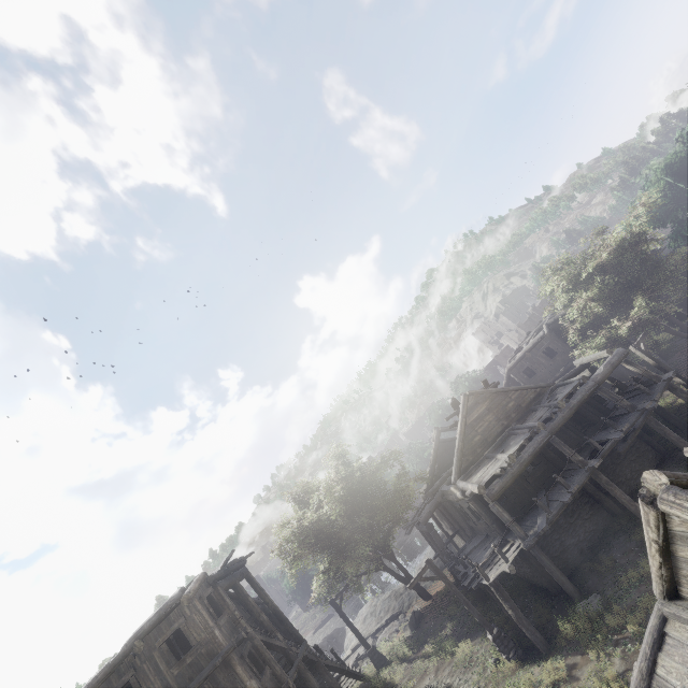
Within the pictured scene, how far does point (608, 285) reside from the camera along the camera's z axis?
23.6 m

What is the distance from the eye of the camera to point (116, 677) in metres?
13.4

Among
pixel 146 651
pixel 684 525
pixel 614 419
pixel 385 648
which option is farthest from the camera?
pixel 385 648

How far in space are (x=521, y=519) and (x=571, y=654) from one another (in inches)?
210

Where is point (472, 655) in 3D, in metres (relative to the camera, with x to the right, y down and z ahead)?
(6.00, 14.55, 16.08)

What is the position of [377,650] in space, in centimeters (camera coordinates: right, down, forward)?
(217, 1967, 2205)

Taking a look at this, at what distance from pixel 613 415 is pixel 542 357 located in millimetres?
10257

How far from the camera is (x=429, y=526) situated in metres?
21.7

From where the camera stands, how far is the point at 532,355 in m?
28.8

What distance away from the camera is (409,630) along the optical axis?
23.2 m

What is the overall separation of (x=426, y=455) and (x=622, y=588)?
5744 cm

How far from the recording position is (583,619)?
1255 centimetres

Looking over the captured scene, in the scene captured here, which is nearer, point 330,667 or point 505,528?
point 505,528

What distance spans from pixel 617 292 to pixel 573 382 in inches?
412

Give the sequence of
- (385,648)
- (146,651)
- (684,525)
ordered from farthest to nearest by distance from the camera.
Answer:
(385,648) > (146,651) > (684,525)

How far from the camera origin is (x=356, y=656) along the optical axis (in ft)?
87.0

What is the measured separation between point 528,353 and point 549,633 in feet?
65.1

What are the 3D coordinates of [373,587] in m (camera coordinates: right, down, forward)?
(4.38, 36.08, 50.97)

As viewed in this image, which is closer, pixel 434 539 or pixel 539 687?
pixel 539 687

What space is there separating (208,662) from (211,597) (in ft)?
8.22

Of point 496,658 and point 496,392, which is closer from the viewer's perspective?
point 496,658

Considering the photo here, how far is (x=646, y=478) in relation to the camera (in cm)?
580

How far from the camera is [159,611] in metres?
14.2
